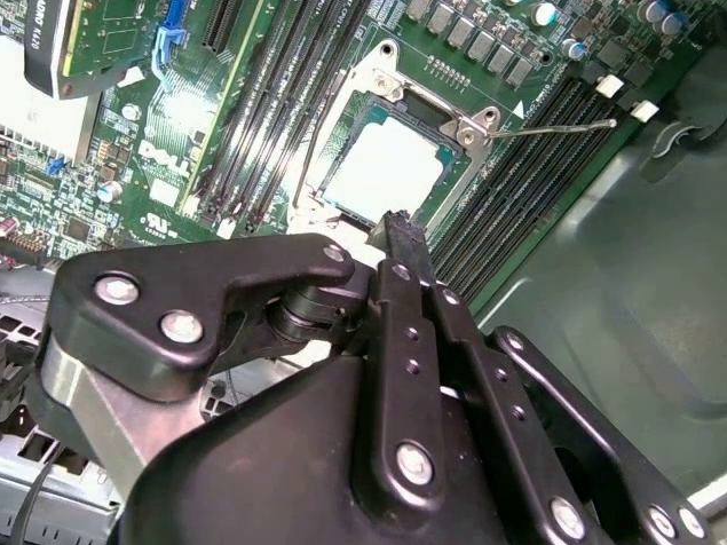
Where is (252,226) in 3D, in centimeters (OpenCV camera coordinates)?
(-5.7, -2.4, 23.2)

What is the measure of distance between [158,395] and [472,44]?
7.27 inches

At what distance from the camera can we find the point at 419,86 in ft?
0.660

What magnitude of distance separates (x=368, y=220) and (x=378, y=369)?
0.158 meters

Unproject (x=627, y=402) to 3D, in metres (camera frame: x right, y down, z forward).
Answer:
(0.092, 0.045, 0.157)

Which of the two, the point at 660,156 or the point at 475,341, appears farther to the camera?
the point at 660,156

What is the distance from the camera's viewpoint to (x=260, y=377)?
312 mm

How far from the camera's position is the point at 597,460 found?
98 millimetres

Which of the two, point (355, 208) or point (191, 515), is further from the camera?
point (355, 208)

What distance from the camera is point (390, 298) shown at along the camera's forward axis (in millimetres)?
108

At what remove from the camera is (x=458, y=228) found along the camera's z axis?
0.238 meters

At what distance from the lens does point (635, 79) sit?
0.195 metres

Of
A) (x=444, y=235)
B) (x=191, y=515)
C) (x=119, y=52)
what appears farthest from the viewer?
(x=444, y=235)

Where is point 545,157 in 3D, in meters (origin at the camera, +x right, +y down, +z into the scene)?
(0.088, -0.056, 0.218)

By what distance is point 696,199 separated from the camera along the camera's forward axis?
0.564ft

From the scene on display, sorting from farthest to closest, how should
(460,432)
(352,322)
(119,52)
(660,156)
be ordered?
1. (660,156)
2. (119,52)
3. (352,322)
4. (460,432)

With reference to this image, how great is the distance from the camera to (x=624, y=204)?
20.6cm

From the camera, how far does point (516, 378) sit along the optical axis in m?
0.101

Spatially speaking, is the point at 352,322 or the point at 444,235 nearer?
the point at 352,322

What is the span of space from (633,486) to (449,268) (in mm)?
168

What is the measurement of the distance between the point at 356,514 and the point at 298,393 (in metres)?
0.022

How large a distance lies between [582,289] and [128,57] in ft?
0.693

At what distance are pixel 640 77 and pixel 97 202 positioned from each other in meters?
0.270
